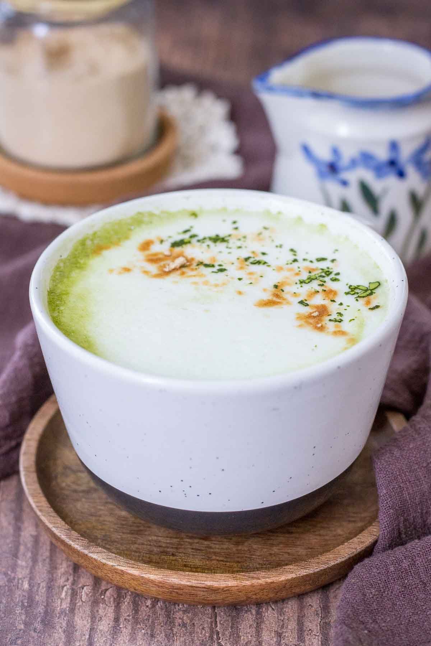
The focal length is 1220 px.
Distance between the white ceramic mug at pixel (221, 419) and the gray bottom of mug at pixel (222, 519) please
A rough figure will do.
2 inches.

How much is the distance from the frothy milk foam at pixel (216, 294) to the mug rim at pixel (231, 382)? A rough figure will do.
2 inches.

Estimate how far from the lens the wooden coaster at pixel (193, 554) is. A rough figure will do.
16 inches.

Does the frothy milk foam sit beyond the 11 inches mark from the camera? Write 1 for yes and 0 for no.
1

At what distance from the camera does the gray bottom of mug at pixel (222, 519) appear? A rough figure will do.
15 inches.

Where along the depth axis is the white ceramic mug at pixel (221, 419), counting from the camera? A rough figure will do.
14 inches.

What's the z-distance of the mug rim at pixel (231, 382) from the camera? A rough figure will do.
14 inches.

